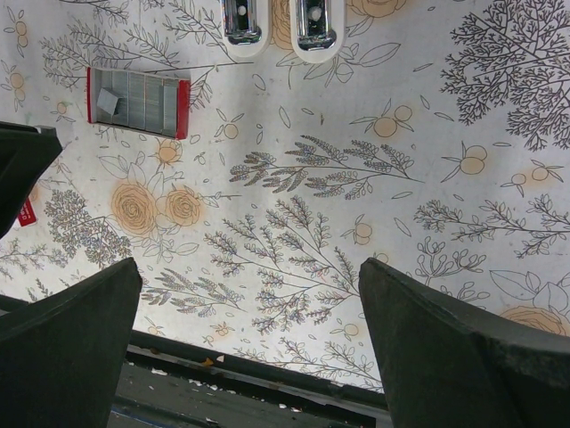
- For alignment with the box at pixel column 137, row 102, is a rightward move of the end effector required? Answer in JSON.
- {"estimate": false}
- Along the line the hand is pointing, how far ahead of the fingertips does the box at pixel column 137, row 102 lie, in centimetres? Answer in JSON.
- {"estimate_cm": 13.0}
